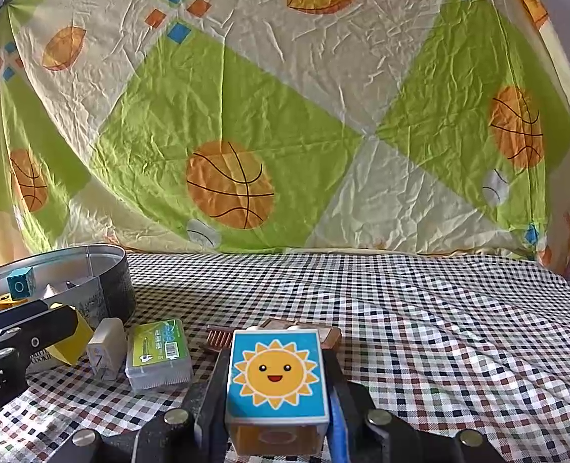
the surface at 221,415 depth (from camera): 75 millimeters.
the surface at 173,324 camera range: 257 millimeters.
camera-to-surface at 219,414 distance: 74 millimeters.
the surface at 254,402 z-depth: 81 millimeters.
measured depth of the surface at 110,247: 404 millimeters.
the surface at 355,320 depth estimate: 309 millimeters.
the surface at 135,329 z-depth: 244 millimeters.
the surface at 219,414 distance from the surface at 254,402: 12 millimeters.
